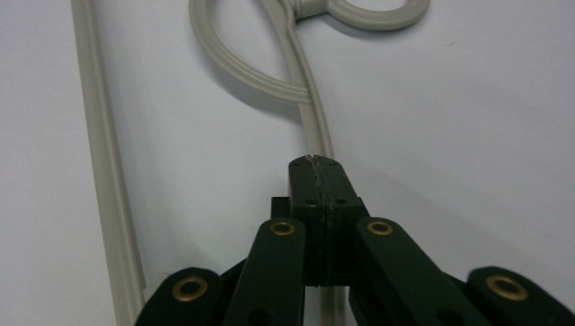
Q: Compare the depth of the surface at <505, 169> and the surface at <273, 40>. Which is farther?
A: the surface at <273, 40>
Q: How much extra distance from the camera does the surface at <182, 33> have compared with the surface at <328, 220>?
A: 8.6 cm
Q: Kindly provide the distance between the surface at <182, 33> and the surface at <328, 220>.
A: 13.9 cm
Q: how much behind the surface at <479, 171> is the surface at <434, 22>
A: 3.4 cm
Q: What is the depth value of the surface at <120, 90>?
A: 14.2 cm
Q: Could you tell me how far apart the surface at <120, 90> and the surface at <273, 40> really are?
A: 8.1 cm
